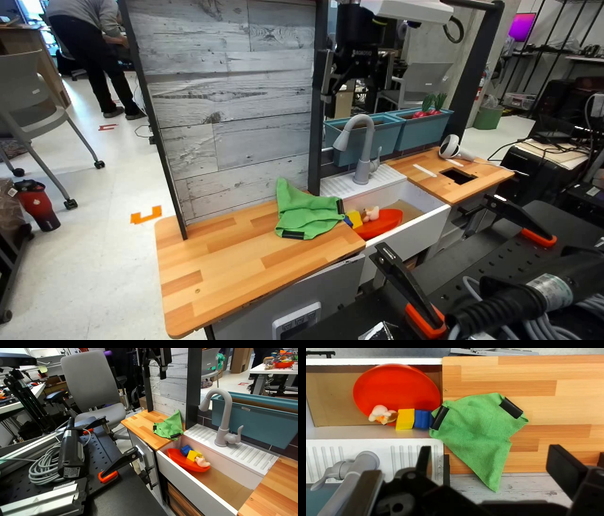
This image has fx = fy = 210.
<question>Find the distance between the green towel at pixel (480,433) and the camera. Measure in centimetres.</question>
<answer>45.6 centimetres</answer>
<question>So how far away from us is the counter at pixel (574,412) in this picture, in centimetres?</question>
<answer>47.9 centimetres</answer>
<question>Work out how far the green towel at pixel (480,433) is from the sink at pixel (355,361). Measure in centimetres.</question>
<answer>32.0 centimetres</answer>
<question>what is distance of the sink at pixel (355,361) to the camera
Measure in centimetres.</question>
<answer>47.7 centimetres</answer>
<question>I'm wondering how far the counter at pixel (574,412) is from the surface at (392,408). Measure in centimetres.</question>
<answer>42.0 centimetres</answer>
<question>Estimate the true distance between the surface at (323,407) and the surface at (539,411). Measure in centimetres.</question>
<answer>51.0 centimetres</answer>
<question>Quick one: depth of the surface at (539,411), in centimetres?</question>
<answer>47.3 centimetres</answer>
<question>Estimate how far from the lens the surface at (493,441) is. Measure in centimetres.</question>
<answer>45.6 centimetres</answer>
